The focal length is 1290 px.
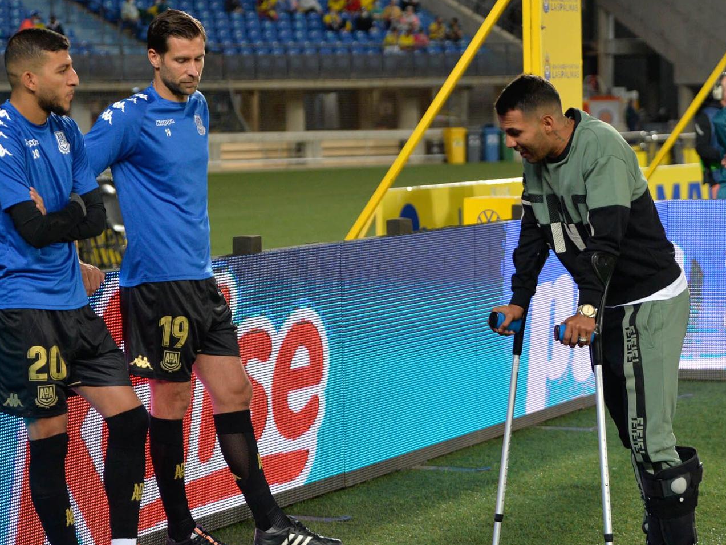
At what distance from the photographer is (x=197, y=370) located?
520 centimetres

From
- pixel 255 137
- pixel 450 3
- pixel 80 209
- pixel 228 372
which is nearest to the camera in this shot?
pixel 80 209

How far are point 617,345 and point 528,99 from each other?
96 centimetres

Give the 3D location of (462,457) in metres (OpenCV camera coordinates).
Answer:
(0.54, 1.01, 6.95)

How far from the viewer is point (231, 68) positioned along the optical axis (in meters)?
30.8

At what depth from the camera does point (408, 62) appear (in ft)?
110

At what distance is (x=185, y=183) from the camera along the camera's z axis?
16.4ft

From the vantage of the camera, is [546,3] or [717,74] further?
[717,74]

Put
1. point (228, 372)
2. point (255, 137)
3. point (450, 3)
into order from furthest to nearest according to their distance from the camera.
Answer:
point (450, 3)
point (255, 137)
point (228, 372)

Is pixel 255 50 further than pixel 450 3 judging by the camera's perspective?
No

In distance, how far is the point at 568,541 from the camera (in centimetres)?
532

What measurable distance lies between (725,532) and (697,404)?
2.72 metres

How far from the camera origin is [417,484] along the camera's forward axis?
21.0 ft

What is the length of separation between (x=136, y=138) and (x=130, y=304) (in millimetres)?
646

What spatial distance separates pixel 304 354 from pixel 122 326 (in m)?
1.15

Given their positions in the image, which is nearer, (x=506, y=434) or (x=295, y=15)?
(x=506, y=434)

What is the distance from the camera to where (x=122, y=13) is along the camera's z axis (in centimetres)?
3276

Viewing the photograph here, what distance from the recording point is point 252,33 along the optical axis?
34181 millimetres

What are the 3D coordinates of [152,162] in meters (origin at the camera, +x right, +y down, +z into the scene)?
(-0.80, -0.42, 4.94)

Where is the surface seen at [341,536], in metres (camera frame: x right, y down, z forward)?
(-0.09, 1.14, 5.54)

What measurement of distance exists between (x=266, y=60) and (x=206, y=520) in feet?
87.2

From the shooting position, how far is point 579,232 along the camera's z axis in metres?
4.51

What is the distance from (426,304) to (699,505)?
1.89 meters
